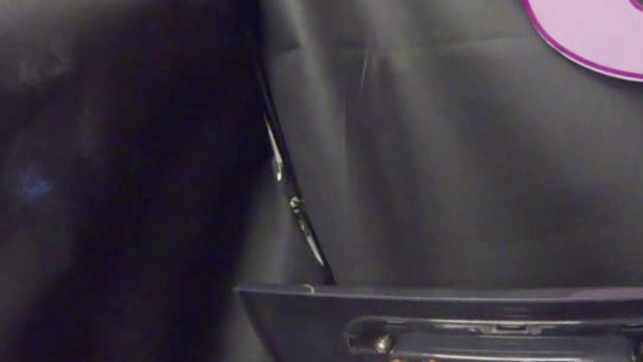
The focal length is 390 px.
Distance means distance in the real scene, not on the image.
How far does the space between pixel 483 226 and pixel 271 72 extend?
30.8cm

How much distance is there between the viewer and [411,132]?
419 mm

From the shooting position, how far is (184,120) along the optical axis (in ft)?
1.072

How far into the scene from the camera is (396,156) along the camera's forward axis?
434 millimetres

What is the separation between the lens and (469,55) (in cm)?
36.6

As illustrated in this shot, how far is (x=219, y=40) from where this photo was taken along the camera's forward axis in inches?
13.43

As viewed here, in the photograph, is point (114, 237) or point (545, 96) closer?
point (114, 237)

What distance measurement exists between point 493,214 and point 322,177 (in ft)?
0.657

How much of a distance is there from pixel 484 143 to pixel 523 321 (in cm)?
27.3

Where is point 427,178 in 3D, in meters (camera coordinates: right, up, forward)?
(0.118, 0.004, 0.430)

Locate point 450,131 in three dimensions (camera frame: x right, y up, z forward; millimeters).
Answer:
(135, 62, 403)

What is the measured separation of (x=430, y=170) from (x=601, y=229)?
21.1 cm

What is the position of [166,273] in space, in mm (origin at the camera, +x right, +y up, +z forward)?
(-139, -87, 317)

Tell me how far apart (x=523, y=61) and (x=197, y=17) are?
0.315 meters

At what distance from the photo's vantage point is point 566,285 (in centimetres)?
38.8

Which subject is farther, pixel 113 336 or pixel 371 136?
pixel 371 136

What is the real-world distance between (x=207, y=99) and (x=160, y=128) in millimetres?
56

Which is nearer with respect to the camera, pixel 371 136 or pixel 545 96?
pixel 545 96

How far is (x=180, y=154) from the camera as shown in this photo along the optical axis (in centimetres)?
32.8

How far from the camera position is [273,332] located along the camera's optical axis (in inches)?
9.56

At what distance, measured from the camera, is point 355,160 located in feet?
1.445
